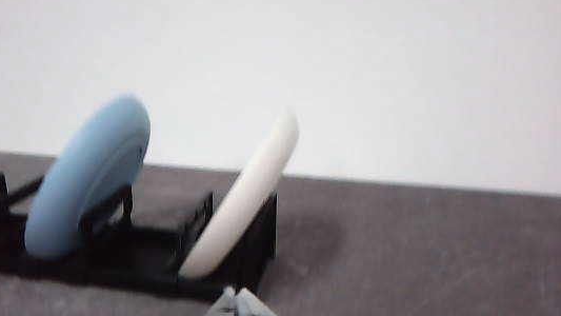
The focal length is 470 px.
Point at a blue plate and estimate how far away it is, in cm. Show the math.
Location: (100, 161)
Edge pixels: (26, 249), (145, 110)
Apparent span = sqrt((145 - 26)^2 + (249 - 110)^2) = 183 px
Physical span ≈ 17.9 cm
Distance = focal length * physical span / apparent span = 470 * 17.9 / 183 = 46.0 cm
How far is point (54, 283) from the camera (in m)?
0.50
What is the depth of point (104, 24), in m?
0.78
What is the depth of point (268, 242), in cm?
52.6
